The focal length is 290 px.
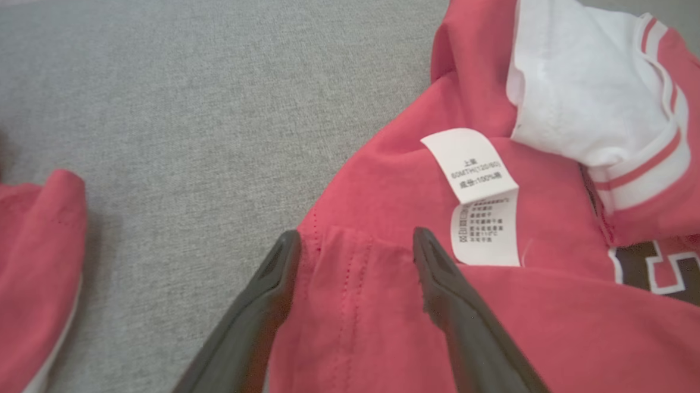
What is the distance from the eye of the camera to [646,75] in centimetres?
13.4

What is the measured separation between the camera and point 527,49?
118 mm

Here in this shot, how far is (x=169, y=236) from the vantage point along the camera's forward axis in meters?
0.11

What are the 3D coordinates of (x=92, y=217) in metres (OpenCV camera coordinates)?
(-0.104, 0.009, 0.115)

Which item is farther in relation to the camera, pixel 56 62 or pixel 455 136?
pixel 56 62

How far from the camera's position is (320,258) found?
10.2cm

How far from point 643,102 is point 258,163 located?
6.37 inches

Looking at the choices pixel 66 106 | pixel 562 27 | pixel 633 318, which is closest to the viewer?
pixel 633 318

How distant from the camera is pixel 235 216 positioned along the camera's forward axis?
118 mm

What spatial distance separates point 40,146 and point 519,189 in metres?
0.21

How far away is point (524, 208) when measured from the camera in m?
0.12

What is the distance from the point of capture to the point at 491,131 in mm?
119

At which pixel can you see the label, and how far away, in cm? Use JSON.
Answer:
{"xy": [480, 194], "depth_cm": 10.7}

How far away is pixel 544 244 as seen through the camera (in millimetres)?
114

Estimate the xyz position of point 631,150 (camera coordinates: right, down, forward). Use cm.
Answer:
(10.7, -1.8, 10.6)

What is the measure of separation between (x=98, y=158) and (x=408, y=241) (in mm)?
140

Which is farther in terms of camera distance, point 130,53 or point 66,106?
point 130,53

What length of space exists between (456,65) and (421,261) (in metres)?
0.09
